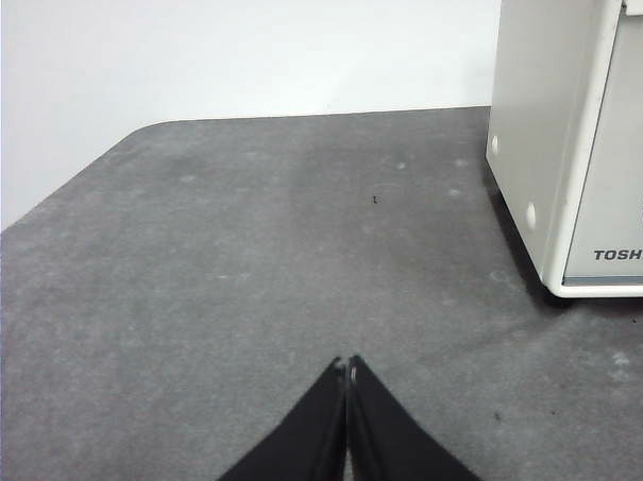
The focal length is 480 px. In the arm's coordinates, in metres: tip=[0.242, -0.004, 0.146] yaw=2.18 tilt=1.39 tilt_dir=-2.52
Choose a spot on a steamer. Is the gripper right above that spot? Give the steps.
Steamer: at (579, 149)
Where the gripper would land: below the image
Error right in the image ~ 0.116 m
Error up in the image ~ 0.147 m
Image right, in the arm's axes = (cos(yaw), sin(yaw)) = (cos(2.18), sin(2.18)) = (-0.572, 0.820)
Image up, in the arm's axes = (-sin(yaw), cos(yaw)) = (-0.820, -0.572)
Move = error right * image right + error up * image up = 0.116 * (-0.572, 0.820) + 0.147 * (-0.820, -0.572) = (-0.187, 0.011) m
New position = tip + move = (0.242, -0.004) + (-0.187, 0.011) = (0.055, 0.007) m
Distance to move = sqrt((-0.187)**2 + 0.011**2) = 0.187 m
Lined up (within 0.02 m)? 0.187 >= 0.02, so no
